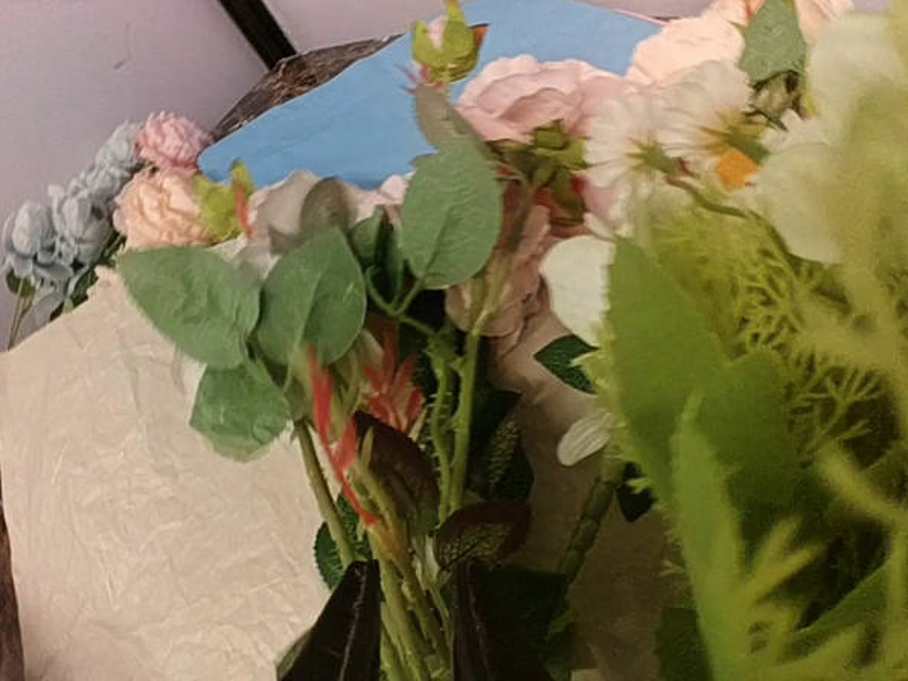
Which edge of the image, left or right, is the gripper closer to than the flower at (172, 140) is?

right

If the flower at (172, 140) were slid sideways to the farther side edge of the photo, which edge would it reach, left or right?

right

